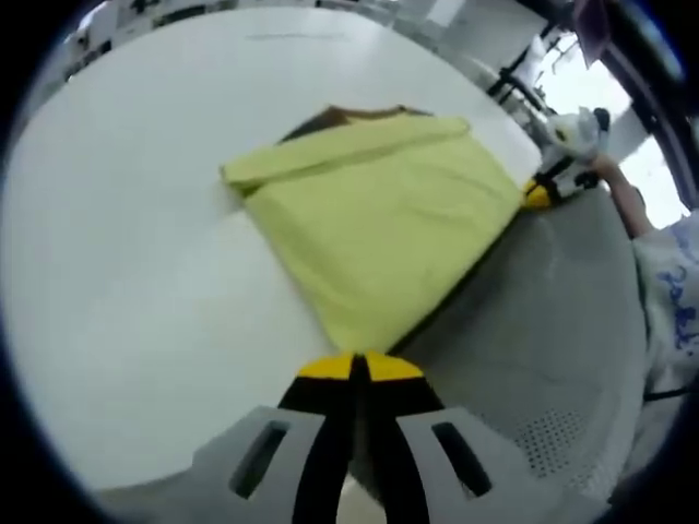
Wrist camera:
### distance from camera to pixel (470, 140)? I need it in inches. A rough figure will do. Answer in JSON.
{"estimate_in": 12}

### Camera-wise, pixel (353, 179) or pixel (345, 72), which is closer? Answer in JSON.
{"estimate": "pixel (353, 179)"}

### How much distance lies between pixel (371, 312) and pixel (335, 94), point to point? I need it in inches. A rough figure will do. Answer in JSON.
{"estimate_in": 11}

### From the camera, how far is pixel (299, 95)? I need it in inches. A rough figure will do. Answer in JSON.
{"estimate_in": 9}

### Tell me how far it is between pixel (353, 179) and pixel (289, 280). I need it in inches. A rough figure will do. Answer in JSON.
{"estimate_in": 4}

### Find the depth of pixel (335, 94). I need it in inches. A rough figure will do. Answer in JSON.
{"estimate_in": 10}

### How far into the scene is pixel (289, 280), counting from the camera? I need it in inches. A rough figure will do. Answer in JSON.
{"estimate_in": 6}

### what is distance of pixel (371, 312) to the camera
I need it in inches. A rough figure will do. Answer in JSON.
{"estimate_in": 5}

